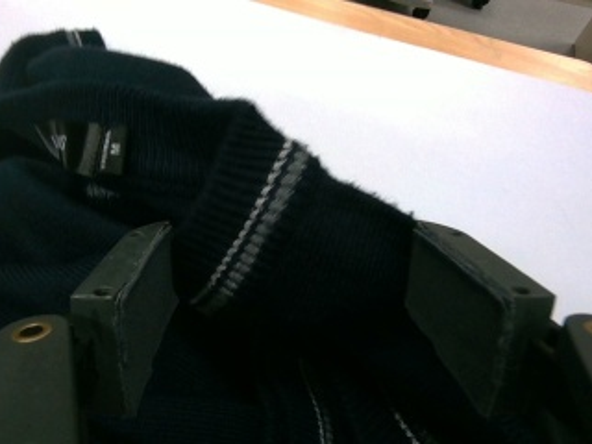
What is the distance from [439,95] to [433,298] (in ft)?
0.824

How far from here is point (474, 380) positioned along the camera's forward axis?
0.080 m

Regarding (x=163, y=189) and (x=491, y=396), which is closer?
(x=491, y=396)

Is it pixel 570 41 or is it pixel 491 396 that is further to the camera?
pixel 570 41

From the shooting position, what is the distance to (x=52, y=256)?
0.125m

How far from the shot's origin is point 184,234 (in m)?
0.105

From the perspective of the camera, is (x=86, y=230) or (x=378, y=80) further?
(x=378, y=80)

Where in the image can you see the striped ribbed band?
(259, 222)

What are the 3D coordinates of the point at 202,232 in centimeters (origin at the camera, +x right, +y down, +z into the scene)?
(-2.4, 0.3, 10.1)

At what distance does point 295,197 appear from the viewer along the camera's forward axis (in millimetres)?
111

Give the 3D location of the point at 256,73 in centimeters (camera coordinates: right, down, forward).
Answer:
(-3.0, -11.2, 29.9)

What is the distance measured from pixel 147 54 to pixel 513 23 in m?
1.939

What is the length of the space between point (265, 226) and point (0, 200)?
0.326 feet

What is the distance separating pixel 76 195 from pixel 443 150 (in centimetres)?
22.0

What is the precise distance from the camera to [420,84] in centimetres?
31.3

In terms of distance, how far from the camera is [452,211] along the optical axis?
0.773 feet

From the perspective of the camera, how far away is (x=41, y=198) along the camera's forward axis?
0.129m

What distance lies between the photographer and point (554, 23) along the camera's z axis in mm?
1818
